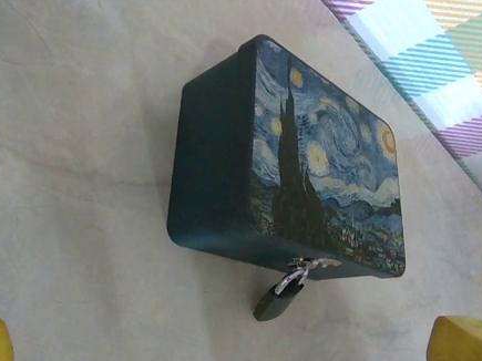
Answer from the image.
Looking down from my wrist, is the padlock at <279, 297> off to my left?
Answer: no
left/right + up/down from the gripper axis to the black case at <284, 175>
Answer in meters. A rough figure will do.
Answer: To line the gripper up with the black case at <284, 175> in its own frame, it should move 0.04 m to the right and 0.04 m down.
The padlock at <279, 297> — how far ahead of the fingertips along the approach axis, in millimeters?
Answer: 161 mm forward.
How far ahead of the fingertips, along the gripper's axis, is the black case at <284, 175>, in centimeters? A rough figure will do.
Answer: I'd say 16 cm.
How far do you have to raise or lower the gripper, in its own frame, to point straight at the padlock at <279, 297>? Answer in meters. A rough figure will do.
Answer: In the gripper's own frame, the vertical correction needed to align with the padlock at <279, 297> is 0.13 m down.
